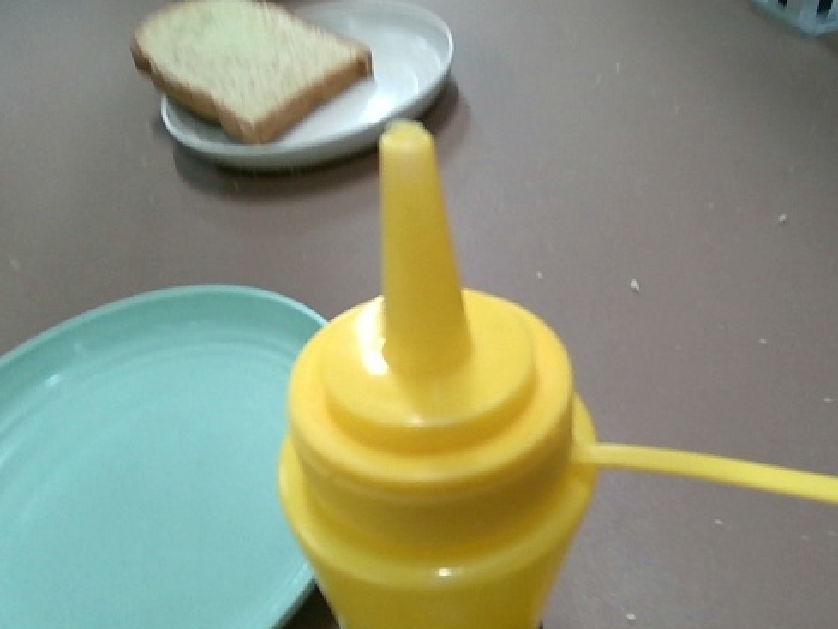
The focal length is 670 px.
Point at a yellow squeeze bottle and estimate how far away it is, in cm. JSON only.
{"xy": [436, 494], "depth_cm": 6.6}
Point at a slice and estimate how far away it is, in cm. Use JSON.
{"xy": [230, 53], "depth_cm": 45.2}
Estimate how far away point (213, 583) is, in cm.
23.0
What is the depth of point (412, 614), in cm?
7.8
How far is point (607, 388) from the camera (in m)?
0.274
